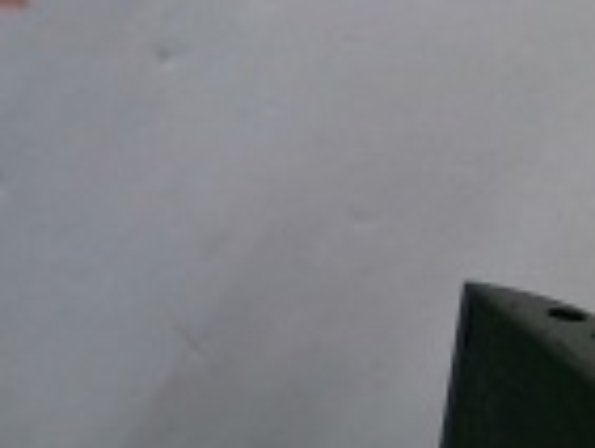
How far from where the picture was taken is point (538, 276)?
0.164m

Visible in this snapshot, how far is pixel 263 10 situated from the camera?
0.157 metres

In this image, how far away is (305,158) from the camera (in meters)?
0.158

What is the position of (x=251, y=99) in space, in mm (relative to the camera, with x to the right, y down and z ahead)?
(-8, -21, 157)

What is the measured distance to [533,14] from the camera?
0.529 ft

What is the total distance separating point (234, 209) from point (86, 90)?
3.2 cm

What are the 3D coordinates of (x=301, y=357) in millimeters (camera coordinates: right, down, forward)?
(0, 23, 160)

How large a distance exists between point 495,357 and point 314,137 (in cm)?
6.5

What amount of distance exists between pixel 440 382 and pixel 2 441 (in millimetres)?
76

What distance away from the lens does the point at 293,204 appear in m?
0.158

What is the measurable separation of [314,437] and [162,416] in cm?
2.6

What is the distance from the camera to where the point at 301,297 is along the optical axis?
0.159m

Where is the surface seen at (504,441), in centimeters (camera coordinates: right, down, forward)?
(2.0, 2.2, 10.0)

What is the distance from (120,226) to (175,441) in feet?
0.128

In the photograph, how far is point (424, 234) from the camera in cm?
16.1

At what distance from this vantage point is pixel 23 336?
154 millimetres

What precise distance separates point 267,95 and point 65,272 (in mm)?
45

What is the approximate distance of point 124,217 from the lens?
0.510ft
